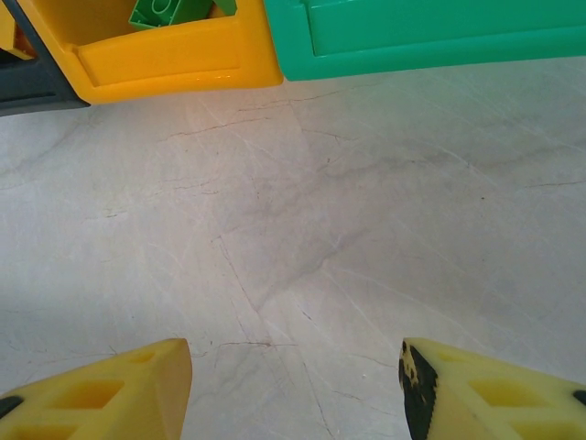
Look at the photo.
What's the straight distance from the orange-yellow bin at (166, 60) over to the green bin at (412, 41)?

111 millimeters

What's the difference between how far the surface at (78, 16) is and how far the green bin at (412, 41) is from the camera?

53 millimeters

In this picture, how far from the camera is the orange-yellow bin at (166, 60)?

168 millimeters

Need the closer of the surface at (231, 365) and the surface at (188, 364) to the camera.

the surface at (188, 364)

How far away from the viewer does the surface at (233, 34) sit?

148 millimeters

What's the distance to the surface at (211, 268) from the camera position?

183 millimeters

Please tell me the depth of the surface at (570, 257) as seen from the camera.

124 millimeters

Camera-to-surface at (262, 91) range?

187 millimeters

